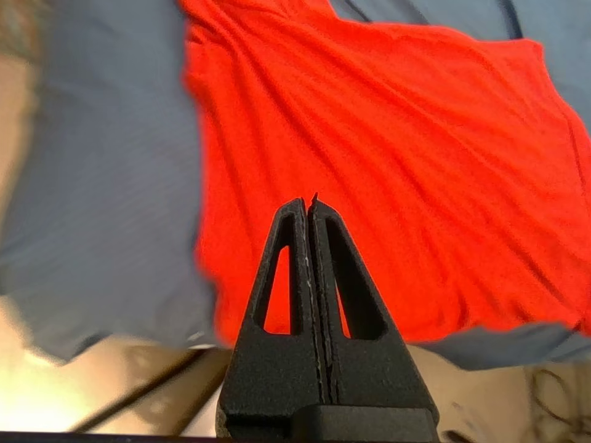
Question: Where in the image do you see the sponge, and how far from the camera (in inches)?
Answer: I can't find the sponge in this picture.

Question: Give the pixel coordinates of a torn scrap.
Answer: I can't see the torn scrap here.

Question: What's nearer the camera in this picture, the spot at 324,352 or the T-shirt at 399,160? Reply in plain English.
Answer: That would be the spot at 324,352.

